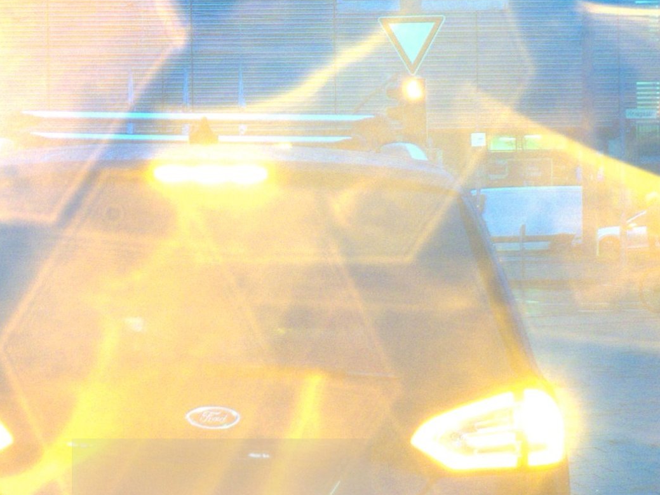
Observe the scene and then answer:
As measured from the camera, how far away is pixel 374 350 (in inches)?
186

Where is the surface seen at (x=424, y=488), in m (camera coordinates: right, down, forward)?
(0.21, 0.52, 4.75)

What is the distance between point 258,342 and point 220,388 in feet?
0.44

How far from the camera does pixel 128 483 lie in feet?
15.5

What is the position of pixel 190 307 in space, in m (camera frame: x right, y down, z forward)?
(-0.30, 0.13, 4.73)

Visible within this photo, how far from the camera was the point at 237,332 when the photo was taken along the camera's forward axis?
4.73 metres

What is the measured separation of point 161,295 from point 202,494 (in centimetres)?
44

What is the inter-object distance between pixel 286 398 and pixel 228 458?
7.1 inches

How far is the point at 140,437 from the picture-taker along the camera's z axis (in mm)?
4725

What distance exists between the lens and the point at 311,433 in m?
4.69

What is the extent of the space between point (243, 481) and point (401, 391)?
0.40 meters

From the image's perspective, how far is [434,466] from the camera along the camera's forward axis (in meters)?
4.70

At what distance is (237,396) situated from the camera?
15.5 ft

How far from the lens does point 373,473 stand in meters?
4.70

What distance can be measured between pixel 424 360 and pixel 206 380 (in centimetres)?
48

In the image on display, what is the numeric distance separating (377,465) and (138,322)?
23.6 inches

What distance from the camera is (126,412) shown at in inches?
187

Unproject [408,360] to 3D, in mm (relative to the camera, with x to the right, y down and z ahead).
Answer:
(170, 246, 4769)
